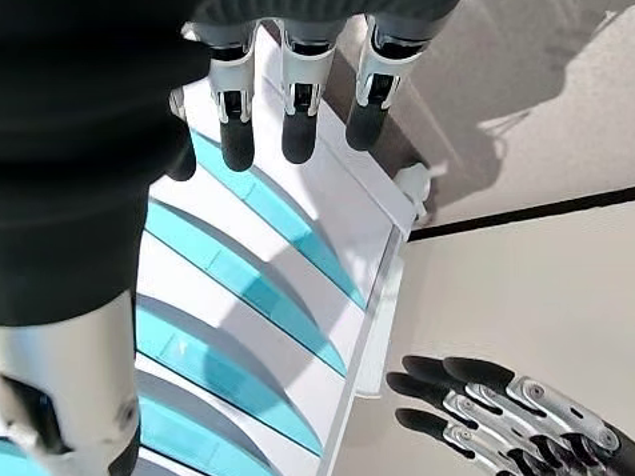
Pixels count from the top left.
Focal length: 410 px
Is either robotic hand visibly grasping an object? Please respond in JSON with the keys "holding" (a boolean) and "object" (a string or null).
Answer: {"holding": false, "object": null}
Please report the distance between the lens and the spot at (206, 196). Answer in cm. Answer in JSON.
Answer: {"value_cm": 49.9}
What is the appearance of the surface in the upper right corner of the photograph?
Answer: It is a plain greyish-beige surface with shadows falling across it.
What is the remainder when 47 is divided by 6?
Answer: The remainder is 5.
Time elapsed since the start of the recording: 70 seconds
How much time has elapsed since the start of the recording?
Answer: A total of 70 seconds has elapsed since the start of the recording.
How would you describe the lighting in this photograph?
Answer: The scene is brightly lit, with distinct shadows cast across the surfaces.
